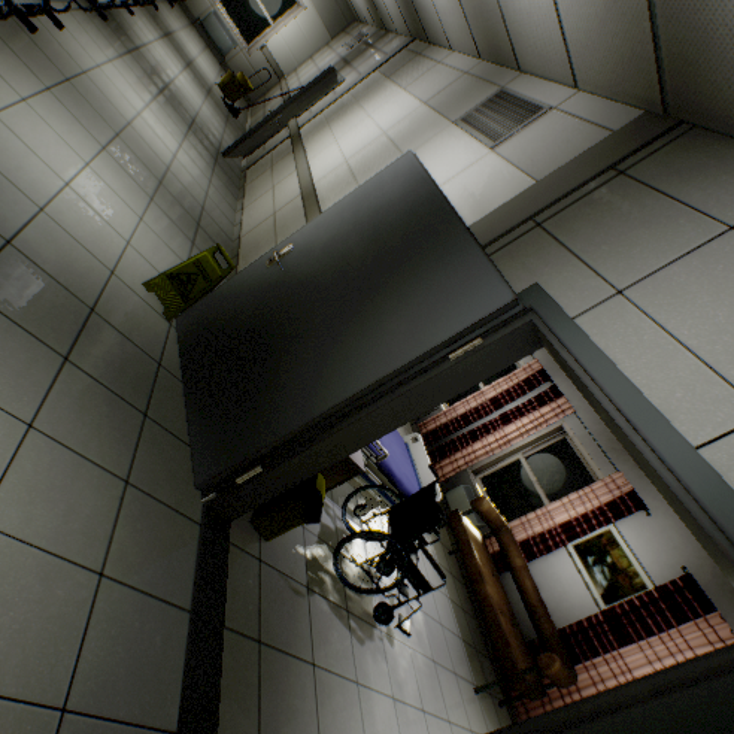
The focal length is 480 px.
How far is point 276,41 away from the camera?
40.2 ft

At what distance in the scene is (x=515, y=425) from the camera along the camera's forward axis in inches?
311

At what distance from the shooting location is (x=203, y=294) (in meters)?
3.63

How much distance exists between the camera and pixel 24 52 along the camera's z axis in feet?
12.6

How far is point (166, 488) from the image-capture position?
254 centimetres

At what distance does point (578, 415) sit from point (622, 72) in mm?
5603

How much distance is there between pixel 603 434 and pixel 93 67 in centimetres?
771

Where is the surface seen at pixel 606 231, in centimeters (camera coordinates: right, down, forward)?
(119, -66, 242)

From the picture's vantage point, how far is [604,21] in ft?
9.28

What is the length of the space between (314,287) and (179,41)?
358 inches

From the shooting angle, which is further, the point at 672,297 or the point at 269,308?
the point at 269,308

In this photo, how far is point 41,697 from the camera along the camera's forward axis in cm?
150

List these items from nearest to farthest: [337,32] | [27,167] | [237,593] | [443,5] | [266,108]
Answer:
1. [237,593]
2. [27,167]
3. [443,5]
4. [266,108]
5. [337,32]

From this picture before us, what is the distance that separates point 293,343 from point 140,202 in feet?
7.79

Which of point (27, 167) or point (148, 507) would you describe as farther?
point (27, 167)

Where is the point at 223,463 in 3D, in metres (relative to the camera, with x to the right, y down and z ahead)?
(-0.82, 0.55, 2.68)

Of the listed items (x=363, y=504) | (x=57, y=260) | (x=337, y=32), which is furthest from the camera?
(x=337, y=32)

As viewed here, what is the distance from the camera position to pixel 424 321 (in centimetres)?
248

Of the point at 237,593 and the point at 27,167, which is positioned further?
the point at 27,167

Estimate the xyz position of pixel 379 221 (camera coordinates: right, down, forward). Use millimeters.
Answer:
(79, -877, 2988)

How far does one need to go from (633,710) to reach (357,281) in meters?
2.30

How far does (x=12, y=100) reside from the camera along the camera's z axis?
3.33m

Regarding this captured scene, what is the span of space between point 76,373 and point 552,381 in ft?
24.0
